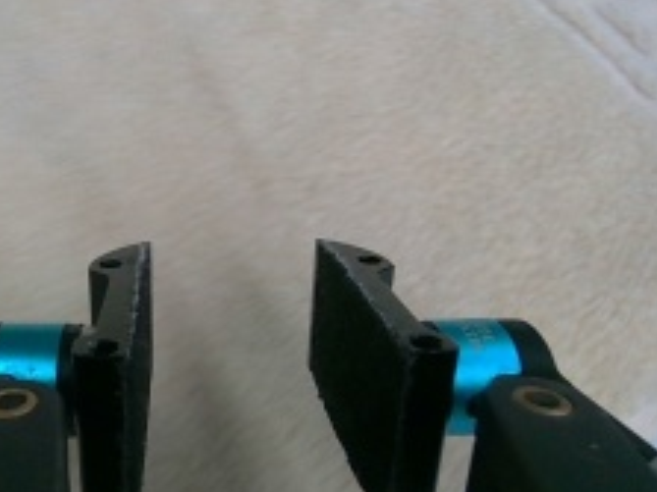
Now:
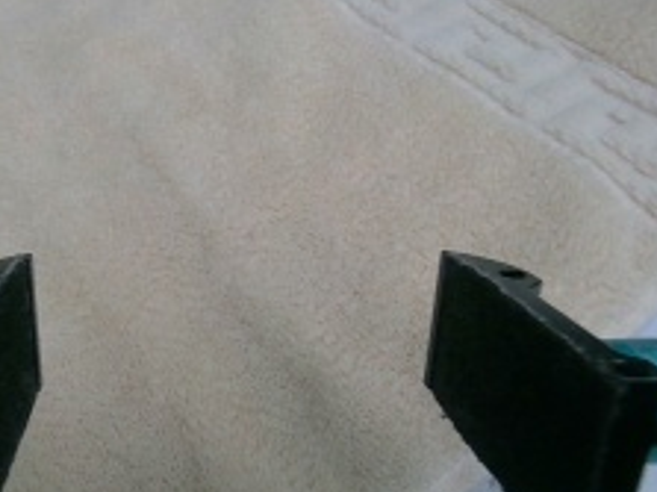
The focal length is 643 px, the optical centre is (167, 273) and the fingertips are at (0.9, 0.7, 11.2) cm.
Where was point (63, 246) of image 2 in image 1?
[94, 164]
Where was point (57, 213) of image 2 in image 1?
[89, 125]
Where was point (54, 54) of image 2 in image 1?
out of view
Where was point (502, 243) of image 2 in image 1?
[608, 247]
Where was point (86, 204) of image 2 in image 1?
[125, 119]
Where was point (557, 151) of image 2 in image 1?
out of view
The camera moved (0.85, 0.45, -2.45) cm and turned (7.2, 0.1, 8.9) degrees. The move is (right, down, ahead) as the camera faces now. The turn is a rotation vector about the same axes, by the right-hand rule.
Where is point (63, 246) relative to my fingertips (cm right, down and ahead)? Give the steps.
Match in image 1: (94, 164)
Lens distortion: small
Without the rotation = (94, 164) rotated by (-7.2, -0.1, -8.9) degrees = (84, 258)
Shift in x = 84 - 63 = 21 px
Pixels from centre = 84 - 167 = -83 px
Depth = (focal length · move right - pixels from centre · move ahead) / shift = (643 · 0.85 - (-83) · (-2.45)) / 21 = (546.55 - 203.35) / 21 = 343.2 / 21 = 16.3 cm
Right of the camera = (x - centre x) · depth / focal length = (63 - 167) · 16.3 / 643 = -2.6 cm
Down from the camera = (y - centre y) · depth / focal length = (246 - 273) · 16.3 / 643 = -0.7 cm
Offset = (right, down, depth) - fingertips = (-2.6, -0.7, 16.3) - (0.9, 0.7, 11.2) = (-3.5, -1.4, 5.1) cm
Between the fingers? no
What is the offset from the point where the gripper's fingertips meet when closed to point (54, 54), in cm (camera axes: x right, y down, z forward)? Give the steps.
Match in image 1: out of view, so can't triangulate
Depth by eye ≈ 21.7 cm
Right of the camera = (x - centre x) · depth / focal length = (54 - 167) · 21.7 / 643 = -3.8 cm
Down from the camera = (y - centre y) · depth / focal length = (54 - 273) · 21.7 / 643 = -7.4 cm
Offset = (right, down, depth) - fingertips = (-3.8, -7.4, 21.7) - (0.9, 0.7, 11.2) = (-4.7, -8.1, 10.5) cm
Between the fingers? no
